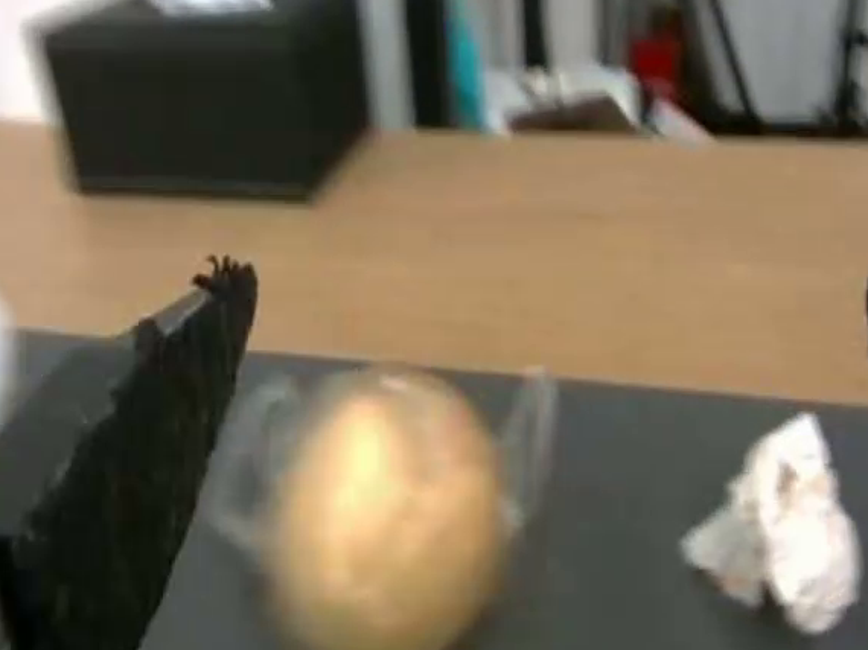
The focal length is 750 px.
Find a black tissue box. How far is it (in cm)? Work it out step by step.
Position in the image: (242, 104)
Edges: (56, 97), (366, 87)
Size in pixels = √((366 - 56)² + (97 - 87)²) = 310 px
Actual size ≈ 22.0 cm
Distance from the camera = focal length × actual size / size in pixels = 750 × 22.0 / 310 = 53.2 cm
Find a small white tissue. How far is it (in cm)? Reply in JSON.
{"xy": [780, 538], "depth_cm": 22.9}
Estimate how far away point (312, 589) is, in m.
0.227
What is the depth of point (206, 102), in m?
0.512
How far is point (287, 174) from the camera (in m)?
0.519
